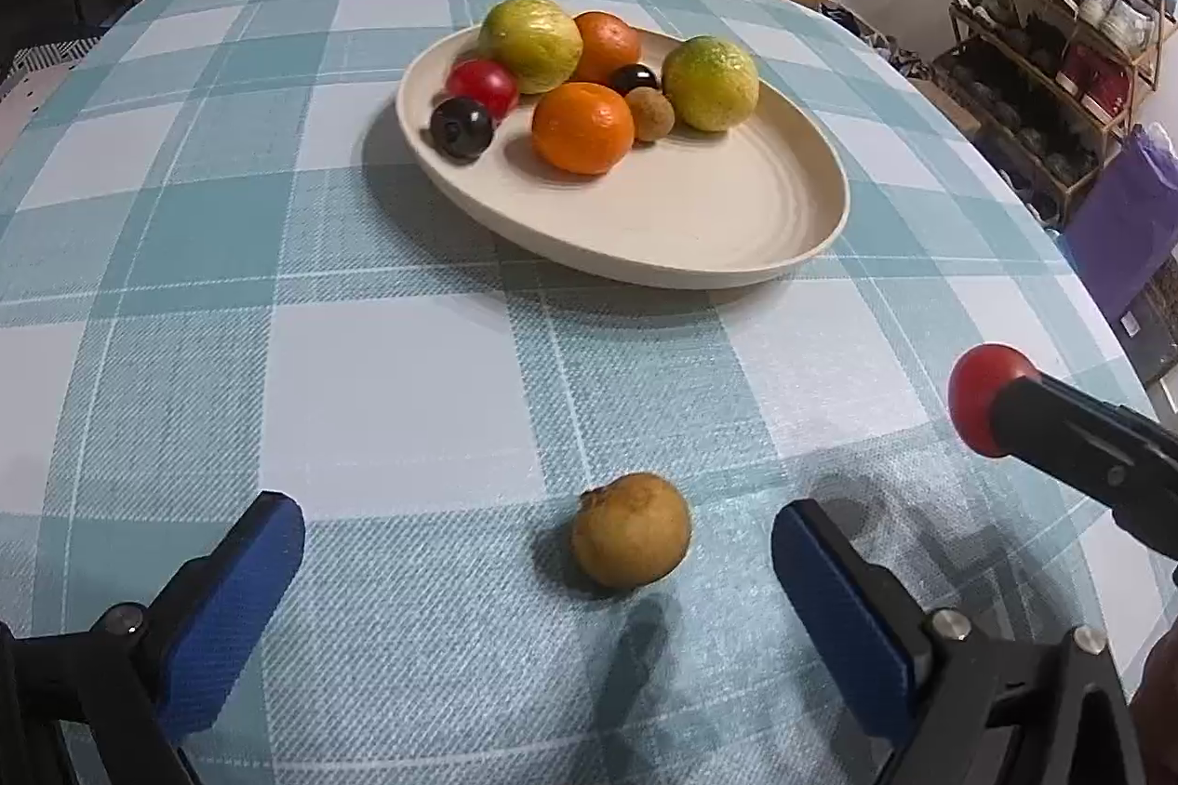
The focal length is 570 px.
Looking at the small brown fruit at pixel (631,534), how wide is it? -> Approximately 2.8 cm
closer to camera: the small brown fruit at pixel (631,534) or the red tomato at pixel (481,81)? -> The small brown fruit
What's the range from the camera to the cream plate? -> Approximately 22.7 cm
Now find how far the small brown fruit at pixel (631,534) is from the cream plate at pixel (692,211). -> Approximately 14.9 cm
